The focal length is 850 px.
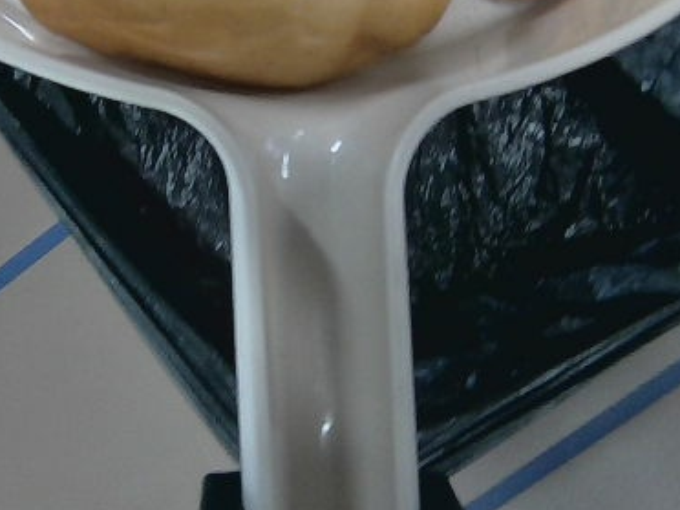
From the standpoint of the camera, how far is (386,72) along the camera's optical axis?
176 mm

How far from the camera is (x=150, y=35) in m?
0.160

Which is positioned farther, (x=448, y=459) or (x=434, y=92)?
(x=448, y=459)

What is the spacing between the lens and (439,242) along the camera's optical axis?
0.370m

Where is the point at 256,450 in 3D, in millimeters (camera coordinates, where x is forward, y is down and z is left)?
(143, 33, 14)

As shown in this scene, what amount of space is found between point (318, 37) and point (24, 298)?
1.052 feet

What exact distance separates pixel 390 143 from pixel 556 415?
30.1cm

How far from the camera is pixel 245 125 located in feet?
0.501

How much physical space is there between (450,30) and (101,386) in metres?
0.306

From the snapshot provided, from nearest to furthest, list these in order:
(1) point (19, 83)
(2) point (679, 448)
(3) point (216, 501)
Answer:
1. (3) point (216, 501)
2. (1) point (19, 83)
3. (2) point (679, 448)

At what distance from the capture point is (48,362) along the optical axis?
1.427ft

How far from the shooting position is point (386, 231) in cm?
14.9

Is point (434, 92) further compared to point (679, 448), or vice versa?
point (679, 448)

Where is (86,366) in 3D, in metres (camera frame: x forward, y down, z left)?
(0.434, 0.058, 0.132)

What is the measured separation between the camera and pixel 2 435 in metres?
0.439

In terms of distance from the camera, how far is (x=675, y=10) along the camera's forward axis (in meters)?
0.166

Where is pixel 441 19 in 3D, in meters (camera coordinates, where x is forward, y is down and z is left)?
(0.198, -0.055, -0.023)

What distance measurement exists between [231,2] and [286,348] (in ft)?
0.214

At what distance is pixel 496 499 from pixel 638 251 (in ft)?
0.468

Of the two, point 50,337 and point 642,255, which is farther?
point 50,337

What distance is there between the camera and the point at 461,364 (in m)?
0.372

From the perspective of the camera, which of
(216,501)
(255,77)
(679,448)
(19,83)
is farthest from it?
(679,448)

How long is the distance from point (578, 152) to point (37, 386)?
0.291 metres
